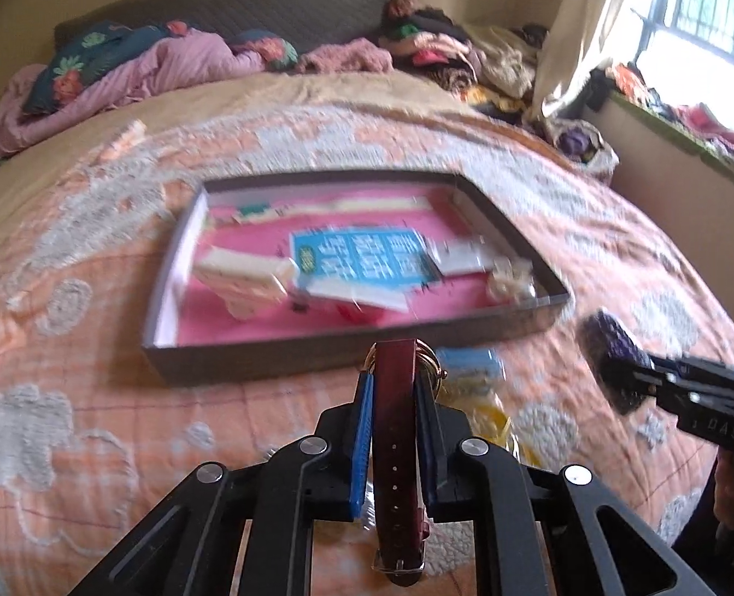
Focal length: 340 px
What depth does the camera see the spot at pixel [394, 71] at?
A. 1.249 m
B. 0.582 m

A.

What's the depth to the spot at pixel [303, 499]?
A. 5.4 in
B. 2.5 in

B.

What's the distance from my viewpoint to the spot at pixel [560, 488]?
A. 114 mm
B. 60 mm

B.

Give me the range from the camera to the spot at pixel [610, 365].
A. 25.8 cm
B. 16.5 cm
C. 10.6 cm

B.

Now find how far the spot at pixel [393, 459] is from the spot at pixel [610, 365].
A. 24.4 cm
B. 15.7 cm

B.

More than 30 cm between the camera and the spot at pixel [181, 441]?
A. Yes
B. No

B.

